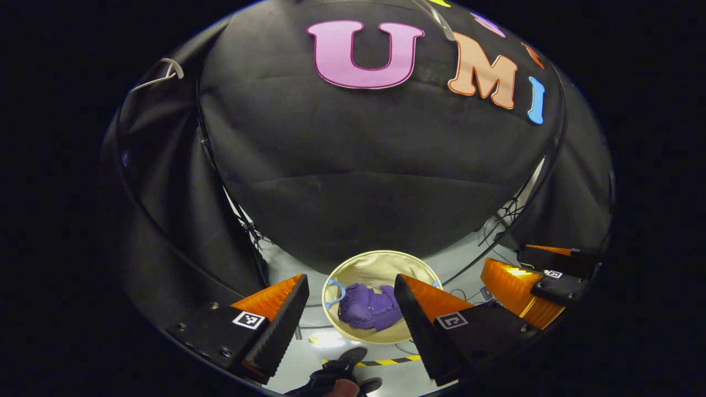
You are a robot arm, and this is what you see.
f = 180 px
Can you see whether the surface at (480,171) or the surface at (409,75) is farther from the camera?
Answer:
surface at (480,171)
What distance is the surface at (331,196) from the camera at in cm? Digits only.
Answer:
56.8
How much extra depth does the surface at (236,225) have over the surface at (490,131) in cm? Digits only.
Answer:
18.8
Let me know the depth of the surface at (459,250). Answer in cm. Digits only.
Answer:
105.5
